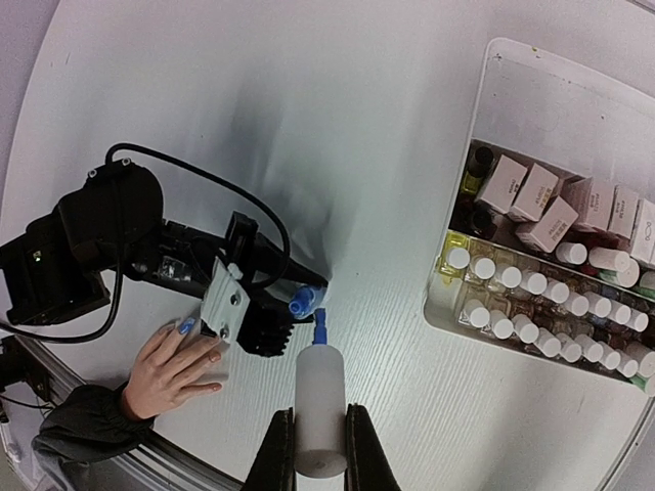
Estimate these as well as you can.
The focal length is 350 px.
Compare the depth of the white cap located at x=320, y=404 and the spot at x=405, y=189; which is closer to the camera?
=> Going with the white cap located at x=320, y=404.
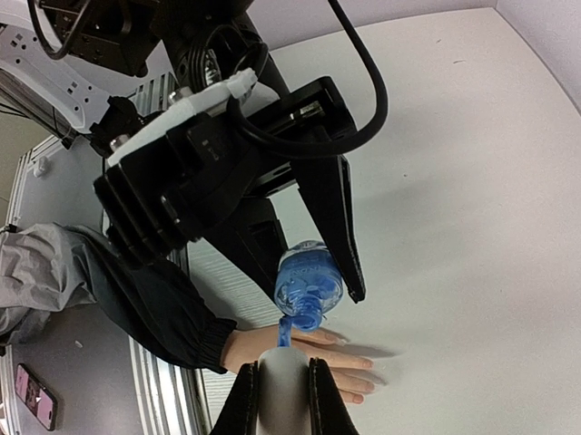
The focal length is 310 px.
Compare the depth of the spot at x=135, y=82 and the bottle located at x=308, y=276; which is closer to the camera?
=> Going with the bottle located at x=308, y=276.
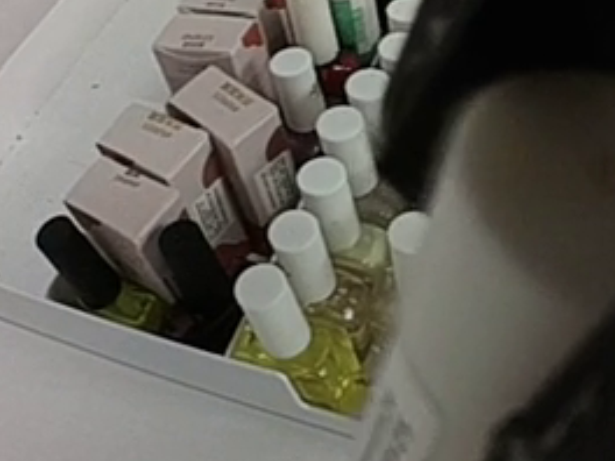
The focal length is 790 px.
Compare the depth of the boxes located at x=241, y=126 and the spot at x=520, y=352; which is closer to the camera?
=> Going with the spot at x=520, y=352.
